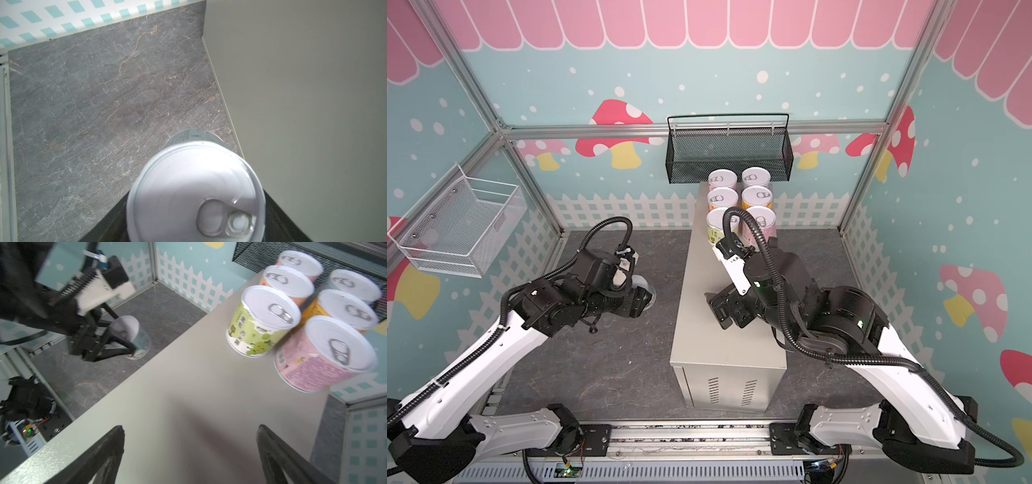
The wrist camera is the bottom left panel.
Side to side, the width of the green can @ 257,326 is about 6.9 centimeters.
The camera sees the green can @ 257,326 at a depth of 16.2 centimeters.
